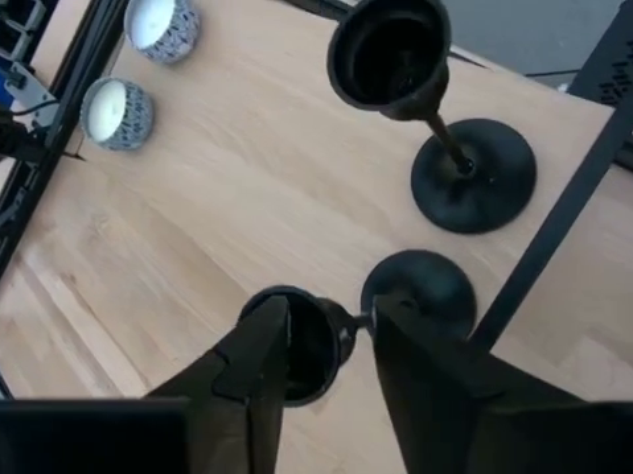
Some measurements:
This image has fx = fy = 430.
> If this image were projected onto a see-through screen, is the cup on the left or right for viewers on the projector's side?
left
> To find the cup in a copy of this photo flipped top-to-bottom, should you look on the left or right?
left
